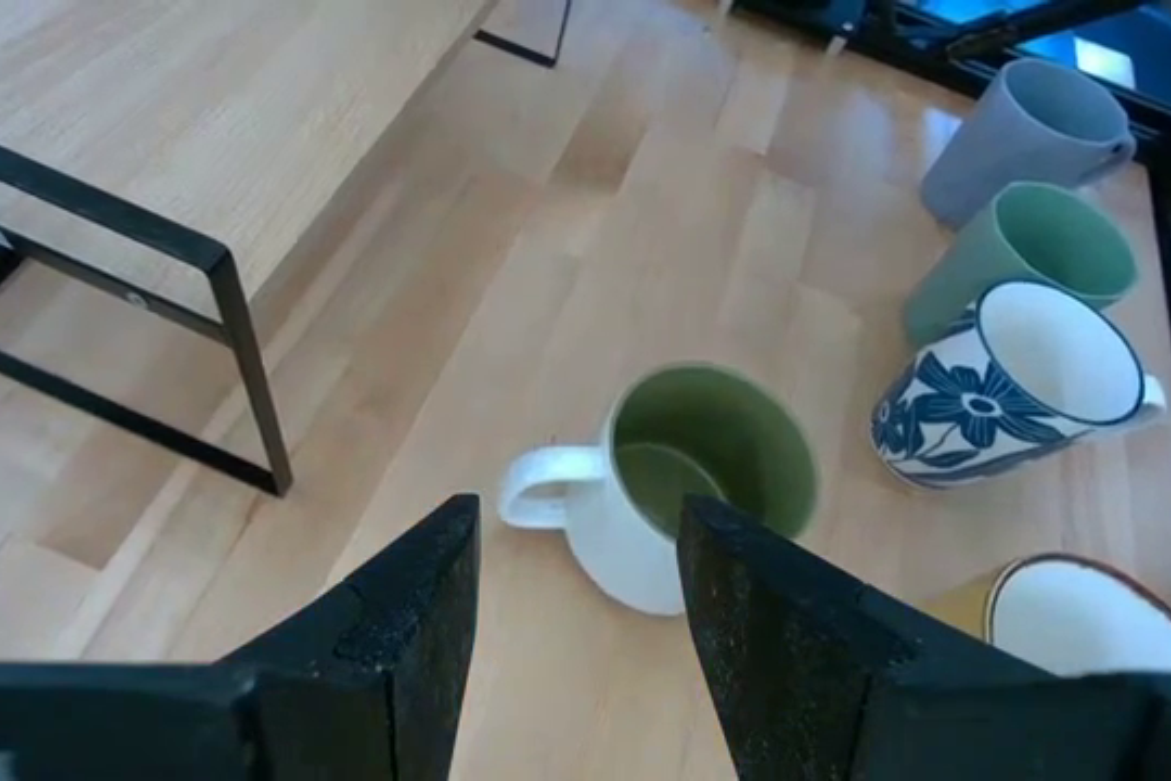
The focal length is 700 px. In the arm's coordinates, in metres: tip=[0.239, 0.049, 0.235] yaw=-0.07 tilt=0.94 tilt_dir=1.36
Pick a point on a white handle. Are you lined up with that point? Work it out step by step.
White handle: pixel (551, 465)
Where the gripper would land if it went straight down: (437, 736)
Error right in the picture ≈ 0.036 m
Error up in the picture ≈ 0.098 m
Picture right, in the arm's axes = (cos(yaw), sin(yaw)) = (cos(-0.07), sin(-0.07)) = (0.998, -0.070)
Picture up, in the arm's axes = (-sin(yaw), cos(yaw)) = (0.070, 0.998)
Move = error right · picture right + error up · picture up = 0.036 · (0.998, -0.070) + 0.098 · (0.070, 0.998) = (0.043, 0.095) m
Target = tip + move = (0.239, 0.049) + (0.043, 0.095) = (0.282, 0.144) m
Distance to move = √(0.043² + 0.095²) = 0.104 m
Lined up (within 0.02 m)? 0.104 ≥ 0.02, so no
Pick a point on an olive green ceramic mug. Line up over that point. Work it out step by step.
Olive green ceramic mug: pixel (701, 432)
Where the gripper would land if it went straight down: (437, 736)
Error right in the picture ≈ 0.124 m
Error up in the picture ≈ 0.138 m
Picture right, in the arm's axes = (cos(yaw), sin(yaw)) = (cos(-0.07), sin(-0.07)) = (0.998, -0.070)
Picture up, in the arm's axes = (-sin(yaw), cos(yaw)) = (0.070, 0.998)
Move = error right · picture right + error up · picture up = 0.124 · (0.998, -0.070) + 0.138 · (0.070, 0.998) = (0.133, 0.129) m
Target = tip + move = (0.239, 0.049) + (0.133, 0.129) = (0.372, 0.178) m
Distance to move = √(0.133² + 0.129²) = 0.185 m
Lined up before the move (within 0.02 m)? 0.185 ≥ 0.02, so no
